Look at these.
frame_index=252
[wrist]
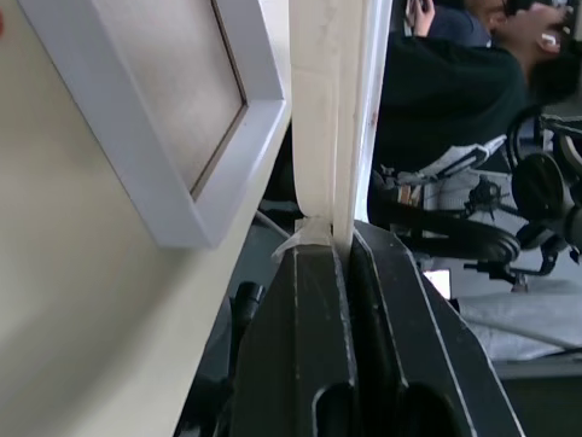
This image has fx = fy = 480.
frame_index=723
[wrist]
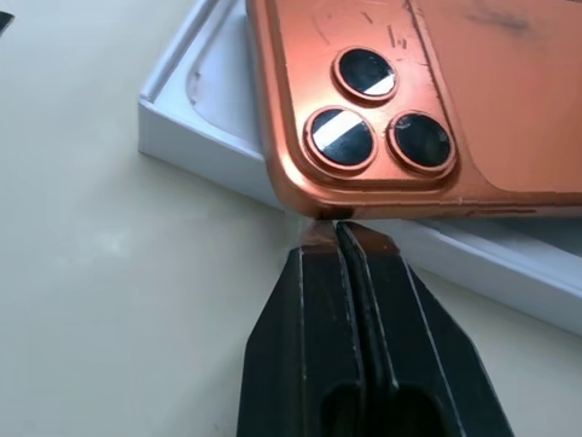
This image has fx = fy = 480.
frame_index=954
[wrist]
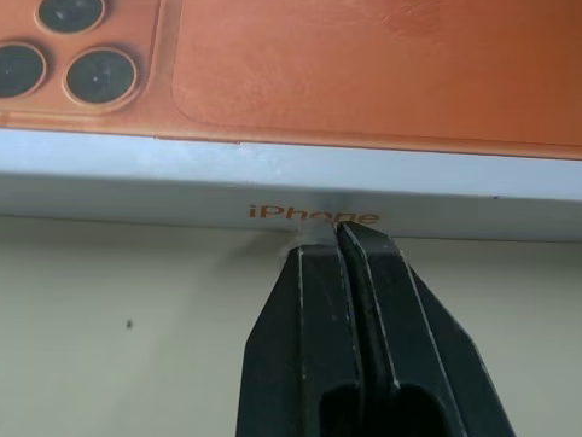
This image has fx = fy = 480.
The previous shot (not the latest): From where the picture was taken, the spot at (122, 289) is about 10.4 centimeters away.
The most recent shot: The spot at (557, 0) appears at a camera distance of 10.5 centimeters.
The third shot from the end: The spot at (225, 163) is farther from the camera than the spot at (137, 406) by 4.7 centimeters.
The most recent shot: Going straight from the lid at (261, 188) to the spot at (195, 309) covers 3.0 centimeters.
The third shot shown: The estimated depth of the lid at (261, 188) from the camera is 8.9 centimeters.
